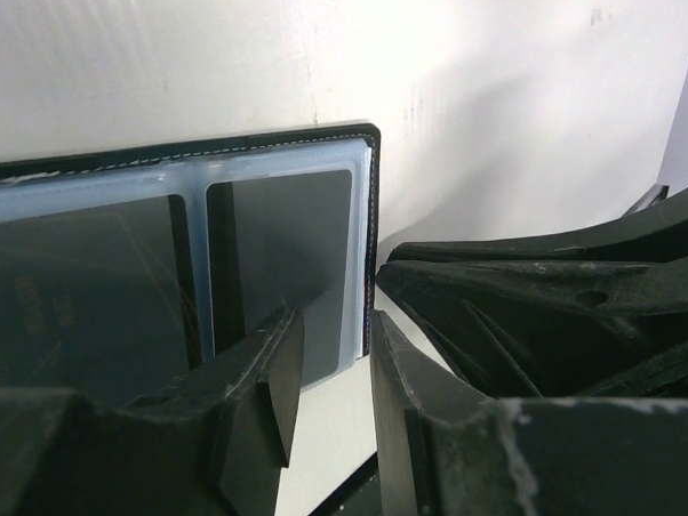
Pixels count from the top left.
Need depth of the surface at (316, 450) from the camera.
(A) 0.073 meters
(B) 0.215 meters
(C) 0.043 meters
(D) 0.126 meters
B
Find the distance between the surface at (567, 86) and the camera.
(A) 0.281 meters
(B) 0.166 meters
A
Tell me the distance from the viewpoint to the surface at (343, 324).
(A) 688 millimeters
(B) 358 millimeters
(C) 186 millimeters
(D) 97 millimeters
C
